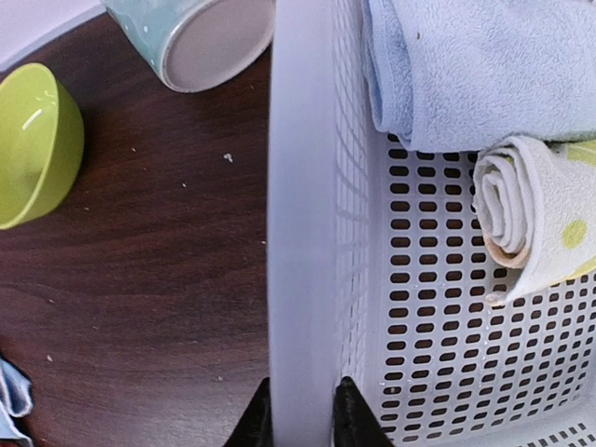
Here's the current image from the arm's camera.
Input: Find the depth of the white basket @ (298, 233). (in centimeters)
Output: About 6.7 centimeters
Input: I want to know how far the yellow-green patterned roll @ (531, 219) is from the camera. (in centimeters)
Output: About 10.9 centimeters
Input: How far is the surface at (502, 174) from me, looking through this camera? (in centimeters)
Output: About 11.8 centimeters
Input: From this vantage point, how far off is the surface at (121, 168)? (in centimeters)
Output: About 18.5 centimeters
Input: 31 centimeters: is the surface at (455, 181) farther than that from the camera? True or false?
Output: False
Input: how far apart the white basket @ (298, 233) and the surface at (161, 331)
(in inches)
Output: About 6.2 inches
